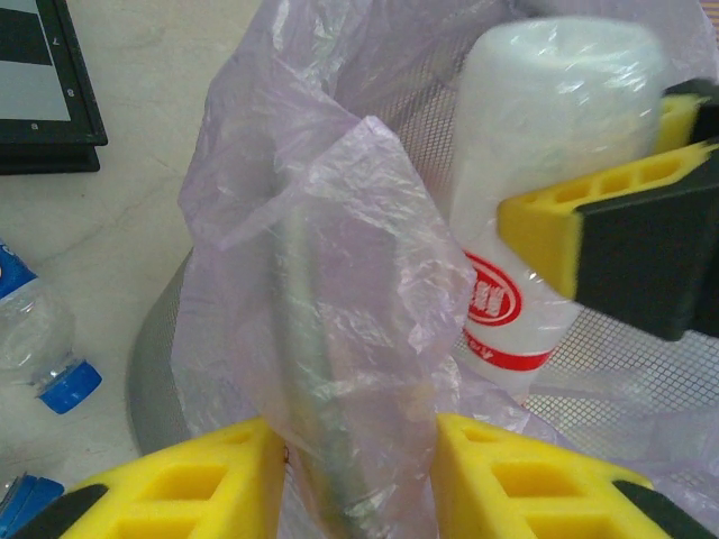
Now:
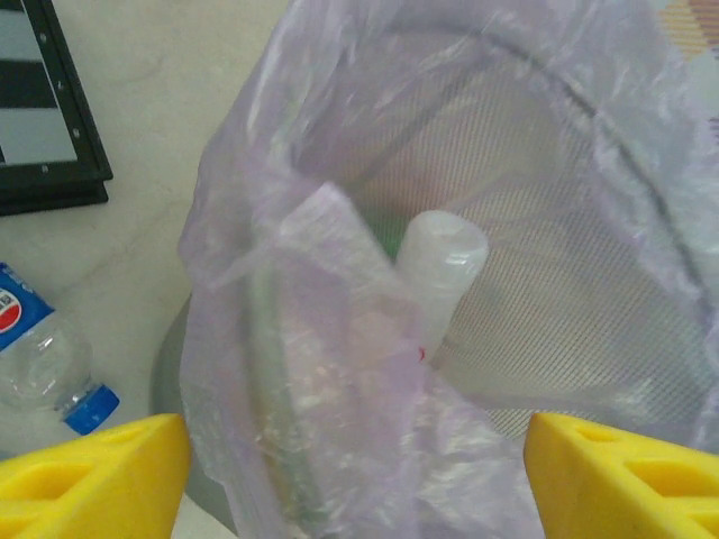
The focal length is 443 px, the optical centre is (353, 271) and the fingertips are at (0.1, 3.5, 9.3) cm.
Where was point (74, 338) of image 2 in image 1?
[57, 308]
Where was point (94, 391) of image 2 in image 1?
[75, 367]
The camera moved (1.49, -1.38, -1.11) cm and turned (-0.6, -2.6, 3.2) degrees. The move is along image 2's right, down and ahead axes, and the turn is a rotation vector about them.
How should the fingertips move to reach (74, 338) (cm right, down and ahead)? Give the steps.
In image 1: (57, 308)
Lens distortion: small
With the camera's turn undone = (57, 308) rotated by (0.6, 2.6, -3.2) degrees = (88, 318)
Shift in y = 318 - 338 = -20 px
Pixels from centre = 318 - 271 = 47 px
Depth = (focal length · move down - pixels from centre · move ahead) / shift = (443 · (-1.38) - 47 · (-1.11)) / (-20) = (-611.34 - (-52.17)) / (-20) = -559.17 / (-20) = 28.0 cm
Right of the camera ≈ -17.9 cm
Down from the camera ≈ 4.3 cm
Offset = (right, down, depth) - fingertips = (-17.9, 4.3, 28.0) - (0.1, 3.5, 9.3) = (-18.0, 0.8, 18.7) cm
Would closing now pinch that exact spot? no
